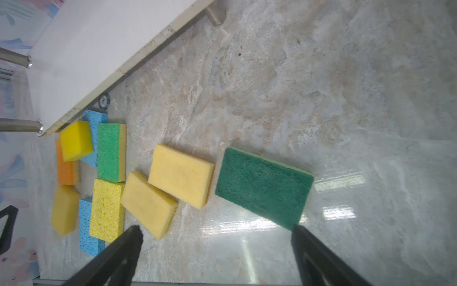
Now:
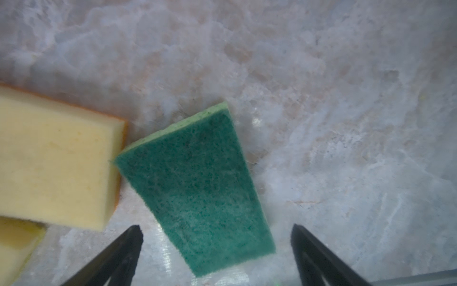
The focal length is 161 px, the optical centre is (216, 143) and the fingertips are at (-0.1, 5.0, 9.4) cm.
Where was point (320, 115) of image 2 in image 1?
[284, 124]
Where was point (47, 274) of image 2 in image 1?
[176, 234]
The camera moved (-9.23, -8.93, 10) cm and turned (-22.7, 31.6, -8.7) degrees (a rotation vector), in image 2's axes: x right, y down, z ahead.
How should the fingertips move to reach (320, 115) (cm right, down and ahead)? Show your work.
In image 1: (284, 124)
Lens distortion: small
Corrected for the turn = (284, 124) rotated by (22.7, -31.6, 8.7) degrees = (200, 60)
Disparity in x = 200 - 320 = -120 px
Pixels from centre = 200 - 216 = -16 px
Depth = (focal length · move right - pixels from centre · move ahead) / disparity = (161 · (-9.23) - (-16) · 10) / (-120) = (-1486.03 - (-160)) / (-120) = -1326.03 / (-120) = 11.1 cm
Right of the camera = (x - centre x) · depth / focal length = (320 - 216) · 11.1 / 161 = 7.2 cm
Down from the camera = (y - centre y) · depth / focal length = (115 - 143) · 11.1 / 161 = -1.9 cm
Offset = (right, down, depth) - fingertips = (7.2, -1.9, 11.1) - (-0.1, 5.0, 9.4) = (7.3, -6.9, 1.7) cm
Between the fingers? no
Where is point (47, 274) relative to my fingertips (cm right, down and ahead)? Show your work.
In image 1: (176, 234)
Lens distortion: small
Corrected for the turn = (176, 234) rotated by (22.7, -31.6, 8.7) degrees = (55, 163)
Disparity in y = 163 - 274 = -111 px
Pixels from centre = 163 - 143 = 20 px
Depth = (focal length · move down - pixels from centre · move ahead) / disparity = (161 · (-8.93) - 20 · 10) / (-111) = (-1437.73 - 200) / (-111) = -1637.73 / (-111) = 14.8 cm
Right of the camera ≈ -15.7 cm
Down from the camera ≈ 11.4 cm
Offset = (right, down, depth) - fingertips = (-15.7, 11.4, 14.8) - (-0.1, 5.0, 9.4) = (-15.6, 6.4, 5.4) cm
Between the fingers? no
